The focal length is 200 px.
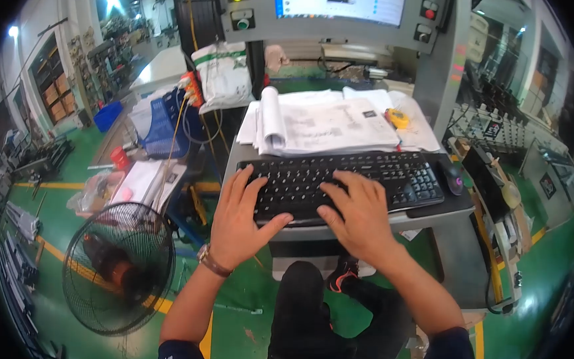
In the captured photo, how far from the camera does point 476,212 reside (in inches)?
29.20

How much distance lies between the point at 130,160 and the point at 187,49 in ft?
2.10

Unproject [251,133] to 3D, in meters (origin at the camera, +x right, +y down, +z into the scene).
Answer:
(-0.089, -0.114, 0.491)

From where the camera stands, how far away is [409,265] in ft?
0.86

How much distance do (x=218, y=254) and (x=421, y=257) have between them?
1459mm

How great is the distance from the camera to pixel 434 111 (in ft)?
1.69

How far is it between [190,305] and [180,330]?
82mm

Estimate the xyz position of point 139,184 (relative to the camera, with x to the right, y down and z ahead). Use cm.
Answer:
(-65.6, 2.6, 73.1)

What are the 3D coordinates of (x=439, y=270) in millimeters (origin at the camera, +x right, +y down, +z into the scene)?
(1106, 669, 1062)

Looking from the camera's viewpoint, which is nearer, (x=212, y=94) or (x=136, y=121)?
(x=212, y=94)

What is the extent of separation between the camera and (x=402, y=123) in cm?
50.0

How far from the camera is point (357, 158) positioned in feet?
1.35

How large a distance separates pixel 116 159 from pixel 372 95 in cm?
116.8

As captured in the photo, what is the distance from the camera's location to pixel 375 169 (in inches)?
15.60

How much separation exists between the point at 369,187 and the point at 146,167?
927 mm

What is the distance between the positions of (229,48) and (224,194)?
60.7 centimetres

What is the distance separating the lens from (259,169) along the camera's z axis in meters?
0.41

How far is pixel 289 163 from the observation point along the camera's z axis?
413mm

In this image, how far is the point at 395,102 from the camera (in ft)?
1.90
